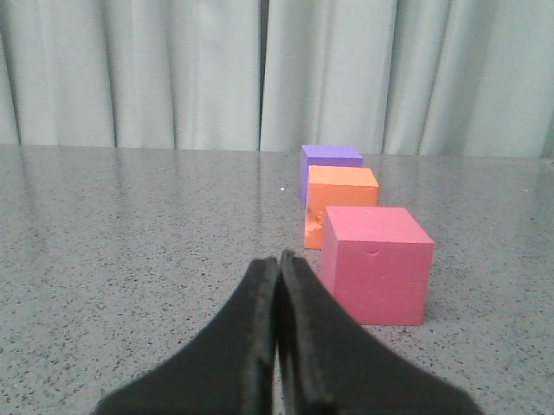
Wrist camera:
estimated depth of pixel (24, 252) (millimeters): 352
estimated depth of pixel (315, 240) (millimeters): 370
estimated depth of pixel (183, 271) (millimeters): 331
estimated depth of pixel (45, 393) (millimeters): 214
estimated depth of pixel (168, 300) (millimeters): 294
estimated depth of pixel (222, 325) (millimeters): 81
